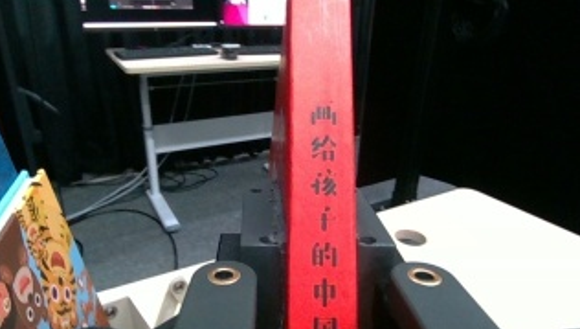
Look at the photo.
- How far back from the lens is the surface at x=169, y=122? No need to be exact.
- Roughly 2.0 m from the viewpoint.
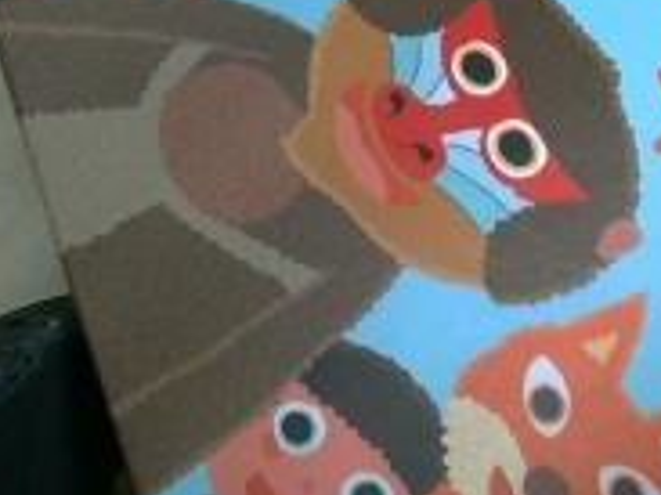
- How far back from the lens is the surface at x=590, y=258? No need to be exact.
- Roughly 0.1 m from the viewpoint.
